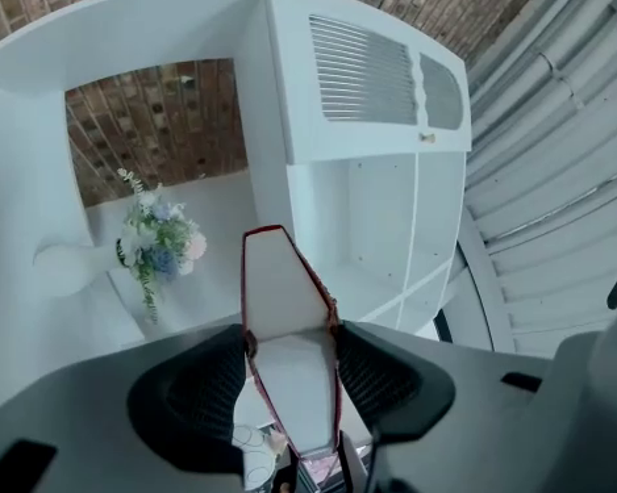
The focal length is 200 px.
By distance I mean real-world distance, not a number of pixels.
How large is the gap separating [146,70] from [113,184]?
559 millimetres

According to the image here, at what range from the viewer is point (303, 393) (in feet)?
0.380

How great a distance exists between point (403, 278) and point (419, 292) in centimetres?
41.9

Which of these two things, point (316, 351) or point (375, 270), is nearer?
point (316, 351)

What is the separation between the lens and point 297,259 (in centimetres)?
14.1

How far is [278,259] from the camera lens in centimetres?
14.1

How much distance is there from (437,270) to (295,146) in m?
0.679

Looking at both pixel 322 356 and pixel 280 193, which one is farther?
pixel 280 193

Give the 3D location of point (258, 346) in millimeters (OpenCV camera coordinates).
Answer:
(-26, 55, 101)

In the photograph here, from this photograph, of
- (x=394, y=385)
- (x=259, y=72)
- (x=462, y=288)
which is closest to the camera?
(x=394, y=385)

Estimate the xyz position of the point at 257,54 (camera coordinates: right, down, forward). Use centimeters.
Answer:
(-8.1, -32.2, 24.0)

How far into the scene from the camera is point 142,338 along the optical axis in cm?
45.9

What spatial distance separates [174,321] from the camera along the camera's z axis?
0.507m

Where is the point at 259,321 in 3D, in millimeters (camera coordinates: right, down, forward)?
(-27, 43, 109)

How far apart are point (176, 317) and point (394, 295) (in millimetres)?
651

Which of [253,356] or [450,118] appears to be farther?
[450,118]

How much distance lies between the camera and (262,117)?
0.301m

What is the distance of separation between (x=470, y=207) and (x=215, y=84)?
194.5 cm

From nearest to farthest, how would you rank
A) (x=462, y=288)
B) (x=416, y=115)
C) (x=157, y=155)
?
(x=416, y=115), (x=157, y=155), (x=462, y=288)

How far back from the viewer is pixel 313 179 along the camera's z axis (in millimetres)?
582

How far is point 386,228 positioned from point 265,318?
530mm

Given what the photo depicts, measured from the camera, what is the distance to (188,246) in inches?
14.45

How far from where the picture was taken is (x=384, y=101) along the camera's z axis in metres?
0.308
